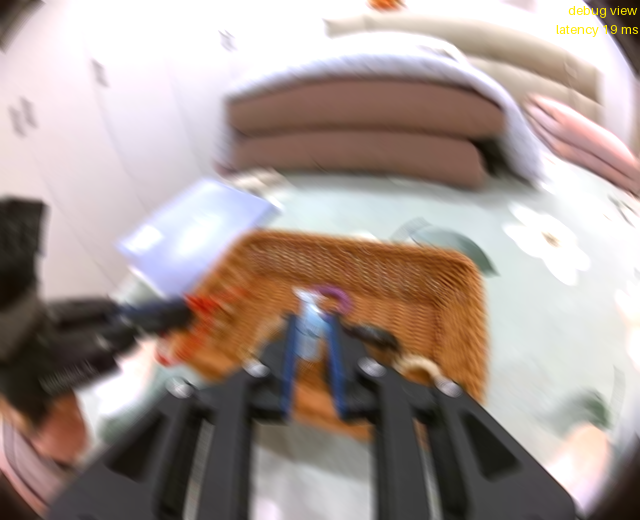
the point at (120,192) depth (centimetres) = 82
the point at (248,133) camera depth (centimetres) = 57
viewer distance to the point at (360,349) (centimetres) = 10
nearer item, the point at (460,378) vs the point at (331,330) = point at (331,330)
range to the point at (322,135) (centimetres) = 50
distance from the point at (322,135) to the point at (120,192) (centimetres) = 94
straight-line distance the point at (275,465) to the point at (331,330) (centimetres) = 18
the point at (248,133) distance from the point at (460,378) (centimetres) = 66
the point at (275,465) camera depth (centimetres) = 17
